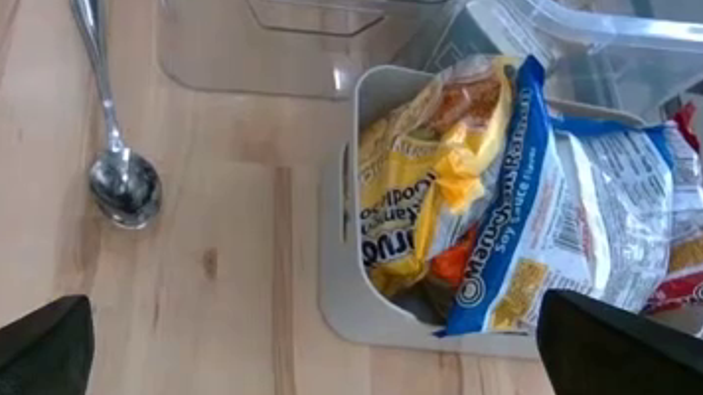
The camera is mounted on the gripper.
**Question:** Tell me the distance from the viewpoint to the point at [397, 228]. In centimetres, please. No need to be exact. Just the number.
**Answer:** 31

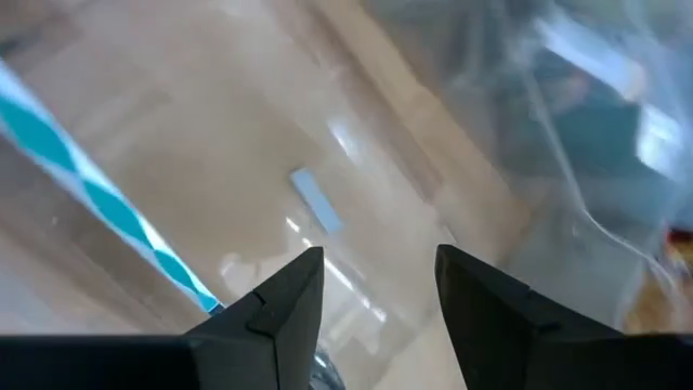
**Question:** Tell me the distance from the viewpoint to the point at [540, 164]. In centimetres, please. No need to be exact. Just the number.
**Answer:** 22

